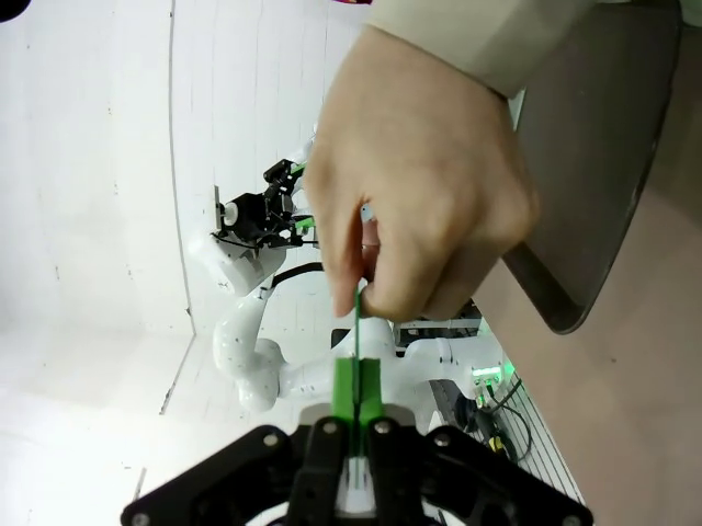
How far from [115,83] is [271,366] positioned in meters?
2.758

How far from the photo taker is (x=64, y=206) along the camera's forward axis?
288.0cm

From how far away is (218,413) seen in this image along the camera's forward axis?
293.7 cm

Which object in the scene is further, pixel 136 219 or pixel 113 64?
pixel 136 219

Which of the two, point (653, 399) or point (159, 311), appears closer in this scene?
point (653, 399)

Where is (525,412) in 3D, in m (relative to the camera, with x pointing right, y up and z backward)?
(0.423, -0.336, -0.843)

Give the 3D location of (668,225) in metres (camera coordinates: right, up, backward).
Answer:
(0.346, 0.053, -0.325)

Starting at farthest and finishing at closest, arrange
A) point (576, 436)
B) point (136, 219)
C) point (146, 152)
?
point (136, 219) → point (146, 152) → point (576, 436)

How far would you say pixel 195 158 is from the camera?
281.1cm

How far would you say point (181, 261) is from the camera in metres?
3.239

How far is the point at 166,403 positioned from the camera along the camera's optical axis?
2.933 metres

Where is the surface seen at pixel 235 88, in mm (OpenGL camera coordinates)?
(-844, 1360, -2577)

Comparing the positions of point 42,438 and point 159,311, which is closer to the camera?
point 42,438

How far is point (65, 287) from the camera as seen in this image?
3.281 metres

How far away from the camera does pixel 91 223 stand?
298.8cm

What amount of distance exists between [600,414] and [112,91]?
340.1 cm

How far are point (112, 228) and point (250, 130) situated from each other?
154.3 cm

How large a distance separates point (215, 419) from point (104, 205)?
6.743 ft

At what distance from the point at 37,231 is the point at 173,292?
1.593 m

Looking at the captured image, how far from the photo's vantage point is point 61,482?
6.750 feet

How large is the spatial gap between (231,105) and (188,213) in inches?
37.95

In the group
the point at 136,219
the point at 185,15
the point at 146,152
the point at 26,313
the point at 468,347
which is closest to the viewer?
the point at 468,347

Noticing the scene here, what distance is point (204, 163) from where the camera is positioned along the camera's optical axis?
9.334ft
